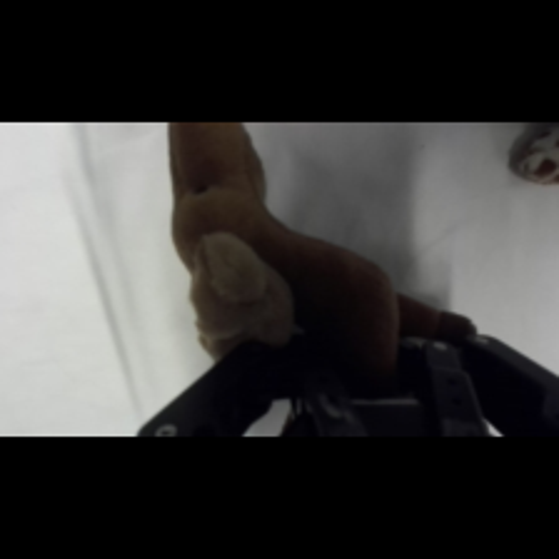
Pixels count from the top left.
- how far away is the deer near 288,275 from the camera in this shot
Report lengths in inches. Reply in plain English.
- The camera is separated from the deer near 288,275 by 4.5 in.
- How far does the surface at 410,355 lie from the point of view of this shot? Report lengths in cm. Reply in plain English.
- The depth of the surface at 410,355 is 11.1 cm.
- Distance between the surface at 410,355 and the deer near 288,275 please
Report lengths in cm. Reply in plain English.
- In the real scene, the surface at 410,355 and the deer near 288,275 are separated by 5.4 cm, point to point.
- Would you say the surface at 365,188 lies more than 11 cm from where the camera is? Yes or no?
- Yes.
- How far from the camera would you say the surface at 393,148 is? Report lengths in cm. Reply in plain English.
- The range from the camera to the surface at 393,148 is 15.0 cm.
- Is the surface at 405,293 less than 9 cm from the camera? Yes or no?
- No.
